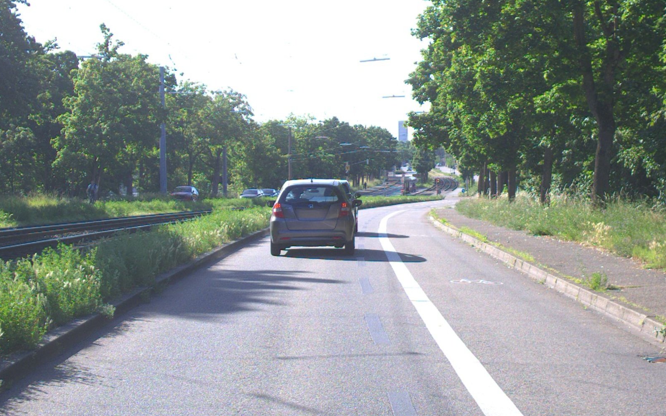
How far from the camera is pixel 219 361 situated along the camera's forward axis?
11700 mm

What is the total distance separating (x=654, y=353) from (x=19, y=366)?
577 centimetres

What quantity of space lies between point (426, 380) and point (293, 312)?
18.3 feet

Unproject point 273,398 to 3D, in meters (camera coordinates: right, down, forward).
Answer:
(-0.41, 1.29, 9.82)

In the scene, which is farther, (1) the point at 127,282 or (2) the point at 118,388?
(1) the point at 127,282

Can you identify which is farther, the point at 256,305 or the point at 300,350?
the point at 256,305

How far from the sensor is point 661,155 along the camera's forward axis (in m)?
47.9

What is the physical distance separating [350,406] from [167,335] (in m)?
4.57

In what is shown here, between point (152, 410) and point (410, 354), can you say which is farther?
point (410, 354)

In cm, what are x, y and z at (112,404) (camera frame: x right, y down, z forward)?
(-148, 131, 966)

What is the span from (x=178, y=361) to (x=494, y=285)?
9.71m

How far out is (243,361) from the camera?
38.7 ft

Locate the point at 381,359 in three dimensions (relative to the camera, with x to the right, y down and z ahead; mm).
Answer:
(405, 1251, 11881)

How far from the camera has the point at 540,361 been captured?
39.4 ft

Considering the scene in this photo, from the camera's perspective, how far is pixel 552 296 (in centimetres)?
1903

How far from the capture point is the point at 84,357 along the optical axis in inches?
476

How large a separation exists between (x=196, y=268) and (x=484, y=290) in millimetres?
4810

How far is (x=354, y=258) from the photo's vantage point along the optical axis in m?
26.5

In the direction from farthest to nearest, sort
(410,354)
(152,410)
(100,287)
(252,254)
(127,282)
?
(252,254) → (127,282) → (100,287) → (410,354) → (152,410)

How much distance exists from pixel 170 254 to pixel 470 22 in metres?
16.0

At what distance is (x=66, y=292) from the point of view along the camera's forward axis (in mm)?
13552

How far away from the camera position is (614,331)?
578 inches

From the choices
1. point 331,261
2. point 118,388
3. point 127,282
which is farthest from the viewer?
point 331,261
